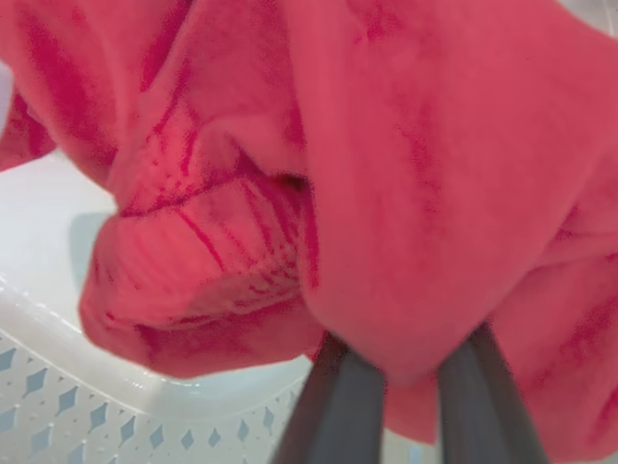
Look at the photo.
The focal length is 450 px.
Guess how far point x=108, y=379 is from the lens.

It's roughly 190 millimetres from the lens.

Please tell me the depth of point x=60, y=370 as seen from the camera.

I'd say 181 millimetres.

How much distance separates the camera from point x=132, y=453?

Its depth is about 180 millimetres.

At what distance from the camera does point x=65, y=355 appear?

Roughly 185 millimetres.

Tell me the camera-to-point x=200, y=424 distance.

Roughly 201 millimetres.

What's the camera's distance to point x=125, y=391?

It's 192 millimetres away.

